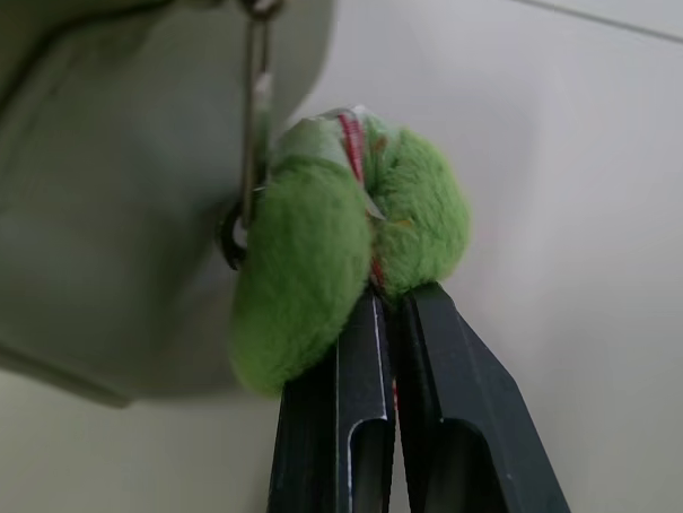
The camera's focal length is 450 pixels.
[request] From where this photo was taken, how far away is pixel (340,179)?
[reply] 73 mm
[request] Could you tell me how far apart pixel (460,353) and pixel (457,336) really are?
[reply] 3 mm
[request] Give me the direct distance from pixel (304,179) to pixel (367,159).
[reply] 18 mm
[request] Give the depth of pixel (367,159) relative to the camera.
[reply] 84 mm
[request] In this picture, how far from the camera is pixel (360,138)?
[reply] 85 mm
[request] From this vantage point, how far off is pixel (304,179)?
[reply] 71 mm
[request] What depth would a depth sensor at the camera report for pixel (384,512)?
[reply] 67 mm
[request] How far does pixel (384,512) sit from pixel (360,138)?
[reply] 64 mm
